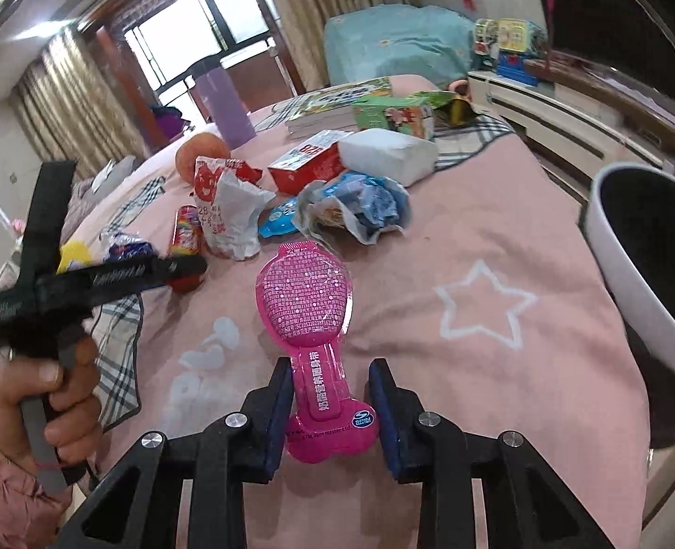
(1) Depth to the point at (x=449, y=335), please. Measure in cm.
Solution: 12.7
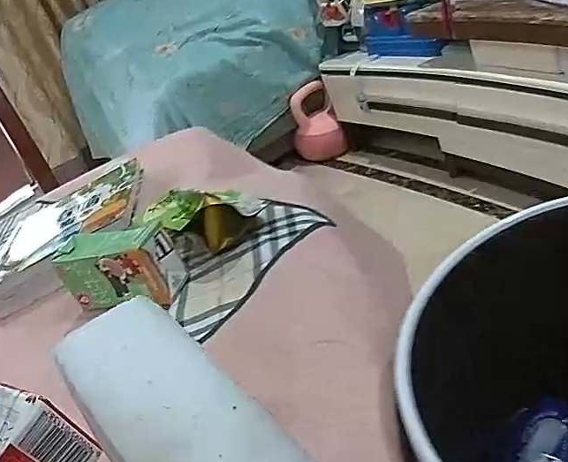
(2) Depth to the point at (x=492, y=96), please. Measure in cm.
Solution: 113.5
